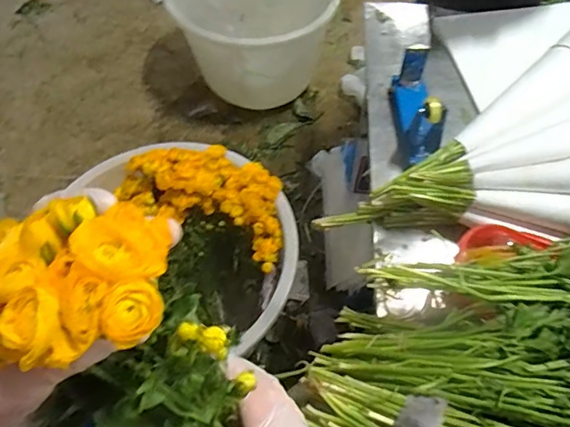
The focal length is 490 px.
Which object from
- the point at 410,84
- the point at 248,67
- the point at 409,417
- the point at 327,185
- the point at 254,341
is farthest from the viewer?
the point at 248,67

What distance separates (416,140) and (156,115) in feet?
4.443

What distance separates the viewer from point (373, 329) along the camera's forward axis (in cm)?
70.4

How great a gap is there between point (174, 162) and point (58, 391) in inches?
37.88

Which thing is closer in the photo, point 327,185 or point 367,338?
point 367,338

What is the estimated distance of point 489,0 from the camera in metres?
1.037

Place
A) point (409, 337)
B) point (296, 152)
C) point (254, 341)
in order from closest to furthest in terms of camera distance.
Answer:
1. point (409, 337)
2. point (254, 341)
3. point (296, 152)

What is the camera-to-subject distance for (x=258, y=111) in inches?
74.32

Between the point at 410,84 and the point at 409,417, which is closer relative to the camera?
the point at 409,417

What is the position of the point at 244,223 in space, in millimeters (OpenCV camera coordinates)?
(-93, 21, 1173)

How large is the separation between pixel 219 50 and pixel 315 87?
21.39 inches

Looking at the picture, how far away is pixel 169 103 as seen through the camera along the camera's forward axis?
1.932 metres

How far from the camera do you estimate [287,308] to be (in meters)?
1.529

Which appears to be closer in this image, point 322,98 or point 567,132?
point 567,132

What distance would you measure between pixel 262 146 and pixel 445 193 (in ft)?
3.919

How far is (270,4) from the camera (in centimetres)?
183.6

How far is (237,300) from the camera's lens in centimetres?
146.4

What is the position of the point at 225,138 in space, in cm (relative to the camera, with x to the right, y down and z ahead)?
(-22.2, -28.9, 189.0)

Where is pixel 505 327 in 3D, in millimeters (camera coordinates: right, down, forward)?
(272, 140, 600)

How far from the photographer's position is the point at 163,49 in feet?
6.577

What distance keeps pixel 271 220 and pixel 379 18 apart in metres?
0.516

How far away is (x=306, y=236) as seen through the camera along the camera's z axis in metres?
1.631

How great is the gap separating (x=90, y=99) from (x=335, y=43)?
953 mm
